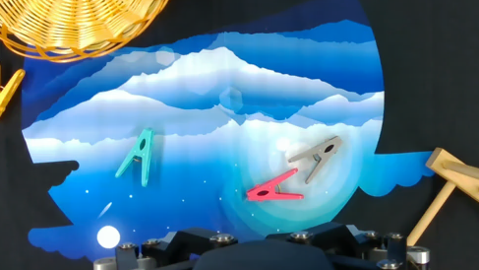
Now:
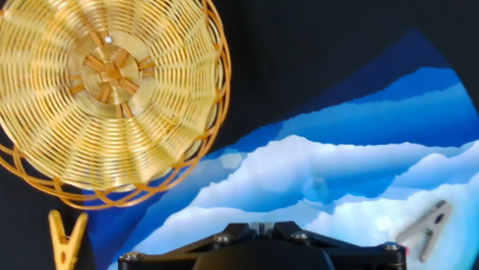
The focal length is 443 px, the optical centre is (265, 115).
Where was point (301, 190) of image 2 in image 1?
[219, 96]
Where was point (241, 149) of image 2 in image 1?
[176, 50]
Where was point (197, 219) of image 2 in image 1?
[122, 102]
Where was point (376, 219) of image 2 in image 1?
[277, 139]
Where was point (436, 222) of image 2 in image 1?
[325, 151]
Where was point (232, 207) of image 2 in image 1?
[155, 99]
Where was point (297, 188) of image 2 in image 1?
[216, 94]
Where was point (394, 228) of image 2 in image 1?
[290, 150]
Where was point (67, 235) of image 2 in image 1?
[1, 85]
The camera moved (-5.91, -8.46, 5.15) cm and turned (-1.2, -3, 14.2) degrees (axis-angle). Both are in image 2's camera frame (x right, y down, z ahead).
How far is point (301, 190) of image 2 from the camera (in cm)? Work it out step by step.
Match in image 1: (219, 96)
Lens distortion: small
With the camera's turn undone = (219, 96) rotated by (1.2, 3, -14.2) degrees = (238, 96)
Parallax in y = 96 - 190 = -94 px
Pixels from centre = 96 - 115 = -19 px
Depth = (focal length · move down - pixels from centre · move ahead) / parallax = (443 · (-8.46) - (-19) · 5.15) / (-94) = (-3747.78 - (-97.85)) / (-94) = -3649.93 / (-94) = 38.8 cm
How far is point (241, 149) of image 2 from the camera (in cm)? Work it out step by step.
Match in image 1: (176, 50)
Lens distortion: small
With the camera's turn undone = (176, 50) rotated by (1.2, 3, -14.2) degrees = (185, 62)
Parallax in y = 62 - 149 = -87 px
Pixels from centre = 62 - 115 = -53 px
Depth = (focal length · move down - pixels from centre · move ahead) / parallax = (443 · (-8.46) - (-53) · 5.15) / (-87) = (-3747.78 - (-272.95)) / (-87) = -3474.83 / (-87) = 39.9 cm
